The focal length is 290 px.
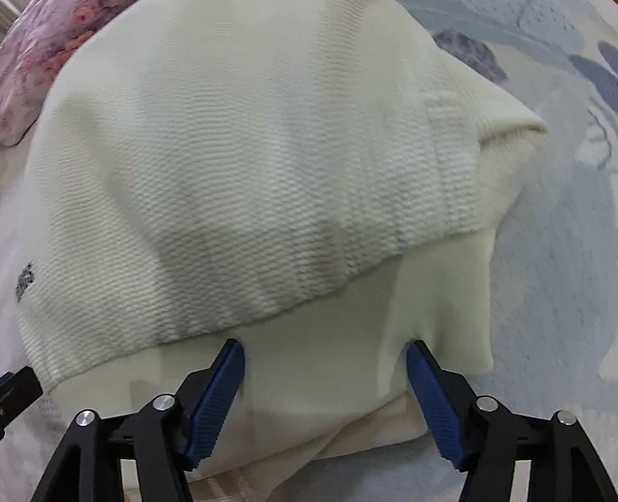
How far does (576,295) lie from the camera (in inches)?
4.10

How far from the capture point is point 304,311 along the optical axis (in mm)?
105

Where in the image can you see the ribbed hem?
(448, 189)

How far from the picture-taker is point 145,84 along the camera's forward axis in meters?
0.109

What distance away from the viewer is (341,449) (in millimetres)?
107

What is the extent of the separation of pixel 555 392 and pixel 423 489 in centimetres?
8.5

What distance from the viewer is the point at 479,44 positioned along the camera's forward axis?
0.143m

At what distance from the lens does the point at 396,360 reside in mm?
104

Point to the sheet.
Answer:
(612, 198)

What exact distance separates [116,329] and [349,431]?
10.6cm

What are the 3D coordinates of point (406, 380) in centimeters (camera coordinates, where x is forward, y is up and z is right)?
(10.3, -5.0, 3.8)

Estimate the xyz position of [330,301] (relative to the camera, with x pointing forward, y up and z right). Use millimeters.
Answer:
(105, -18, 8)

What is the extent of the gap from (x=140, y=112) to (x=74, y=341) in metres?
0.104

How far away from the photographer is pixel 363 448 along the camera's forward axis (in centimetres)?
10.7

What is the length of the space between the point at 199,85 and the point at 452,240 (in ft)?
0.398

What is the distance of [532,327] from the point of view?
0.108 metres
